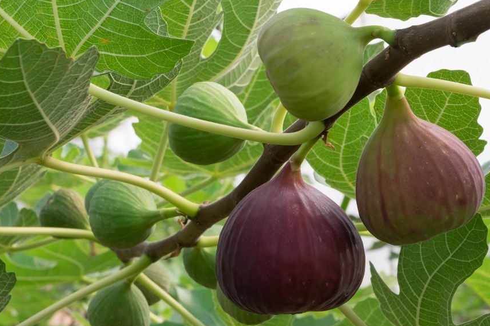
The camera is separated from the spot at (405,35) by 31.2 centimetres.
The z-distance from the camera to the purple-green fig located at (289,250) is 33.0 centimetres.
In this image, the depth of the fig located at (416,178) is roughly 32.5 centimetres.
